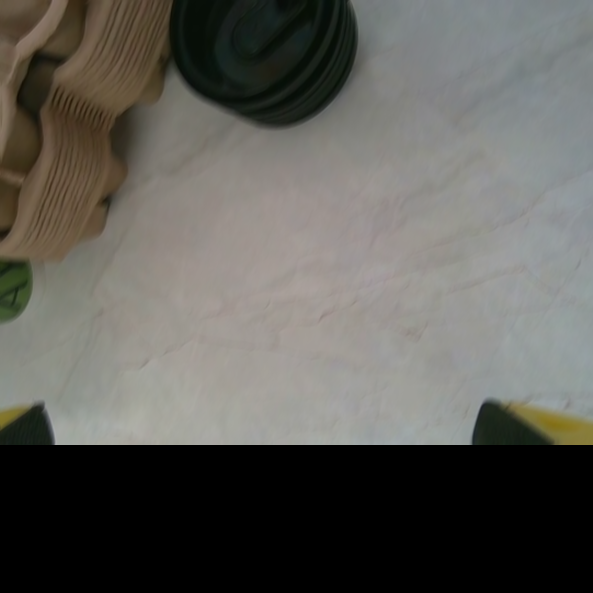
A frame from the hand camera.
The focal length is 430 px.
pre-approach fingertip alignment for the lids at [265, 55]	0.3 cm to the right, then 7.2 cm up
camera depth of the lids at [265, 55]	22.4 cm
